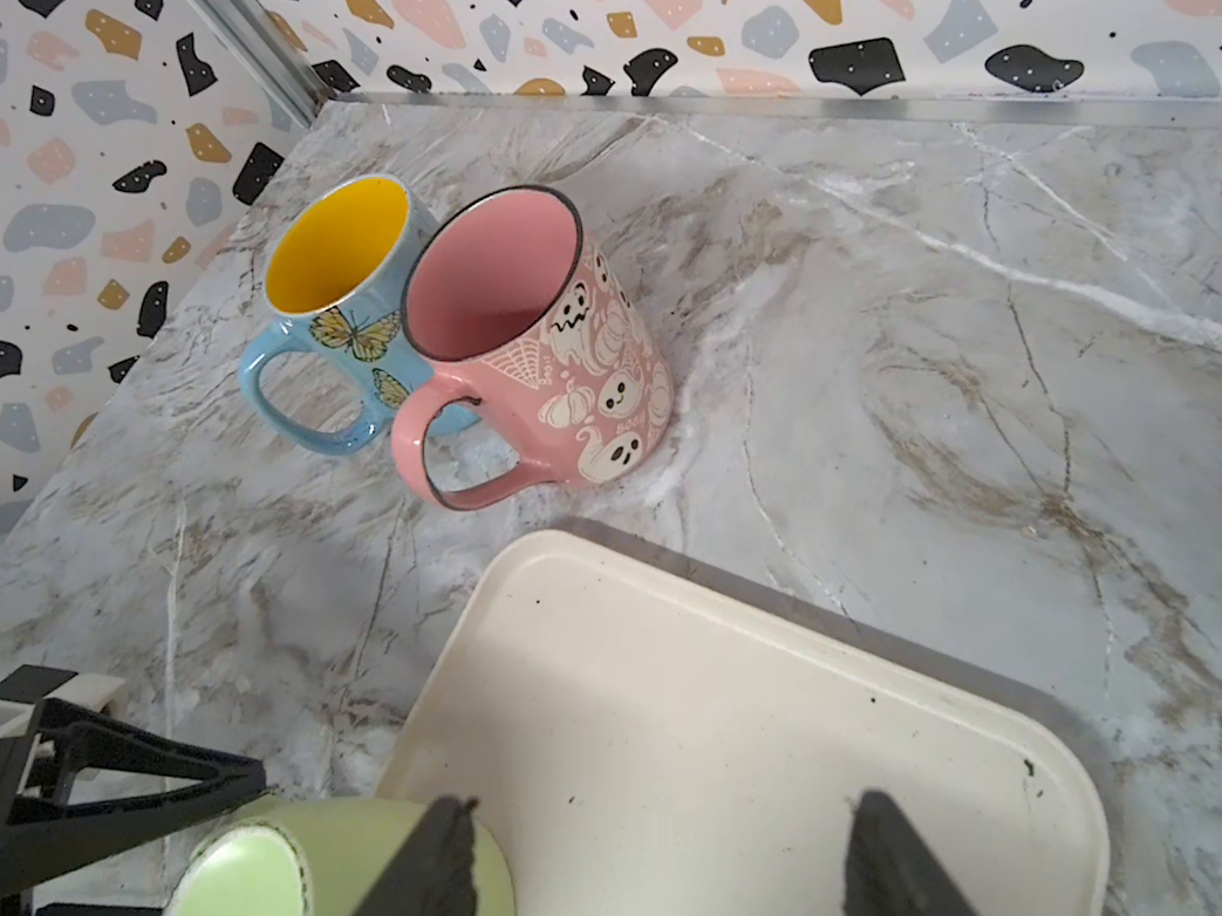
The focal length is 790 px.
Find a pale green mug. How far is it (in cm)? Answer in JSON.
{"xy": [274, 882], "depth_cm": 23.9}
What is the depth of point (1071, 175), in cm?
39.3
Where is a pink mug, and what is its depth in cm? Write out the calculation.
Pixel: (478, 296)
Edges: (429, 241), (574, 488)
Span in pixels = √((574 − 429)² + (488 − 241)²) = 286 px
Real span ≈ 12.7 cm
Distance = focal length × real span / span in pixels = 790 × 12.7 / 286 = 35.1 cm
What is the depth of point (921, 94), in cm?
48.3
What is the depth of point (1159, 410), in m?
0.321
